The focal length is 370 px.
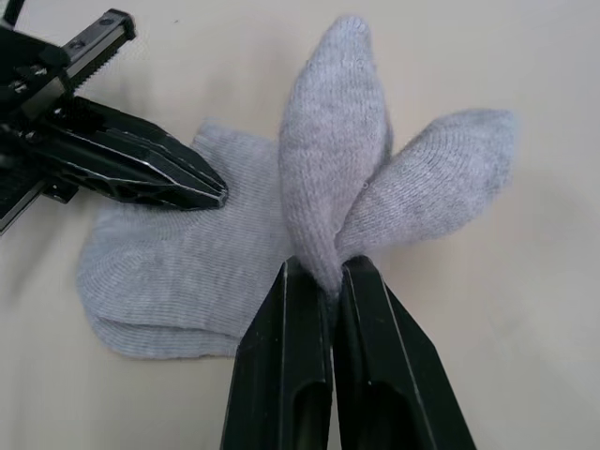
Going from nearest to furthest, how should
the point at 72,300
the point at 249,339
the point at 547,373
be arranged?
the point at 249,339, the point at 547,373, the point at 72,300

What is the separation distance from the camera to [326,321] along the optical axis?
0.066m

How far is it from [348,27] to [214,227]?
91 mm

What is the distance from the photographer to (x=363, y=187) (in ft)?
0.274

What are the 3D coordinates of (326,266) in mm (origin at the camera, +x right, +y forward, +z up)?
(4, 71, -9)

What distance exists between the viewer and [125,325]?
5.47 inches

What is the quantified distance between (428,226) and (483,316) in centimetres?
4.9

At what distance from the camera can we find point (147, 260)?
14.7cm

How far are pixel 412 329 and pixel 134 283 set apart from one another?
0.383 ft

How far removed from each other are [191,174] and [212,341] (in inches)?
2.54

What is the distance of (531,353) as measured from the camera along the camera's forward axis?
108 mm

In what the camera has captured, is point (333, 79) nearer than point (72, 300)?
Yes

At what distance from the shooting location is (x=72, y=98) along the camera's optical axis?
0.488 feet

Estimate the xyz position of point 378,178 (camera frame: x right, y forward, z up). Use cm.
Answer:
(1.7, 8.4, 0.9)

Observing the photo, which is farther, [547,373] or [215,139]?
[215,139]

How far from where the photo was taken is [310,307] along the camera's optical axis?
66 mm

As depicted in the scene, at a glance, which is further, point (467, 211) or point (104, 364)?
point (104, 364)

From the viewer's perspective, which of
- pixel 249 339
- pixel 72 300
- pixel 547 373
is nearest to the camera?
pixel 249 339

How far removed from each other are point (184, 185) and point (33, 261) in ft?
0.326

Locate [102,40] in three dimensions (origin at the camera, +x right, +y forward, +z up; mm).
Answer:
(-85, 154, 76)

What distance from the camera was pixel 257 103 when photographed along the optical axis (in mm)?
188

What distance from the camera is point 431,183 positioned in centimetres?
8.2
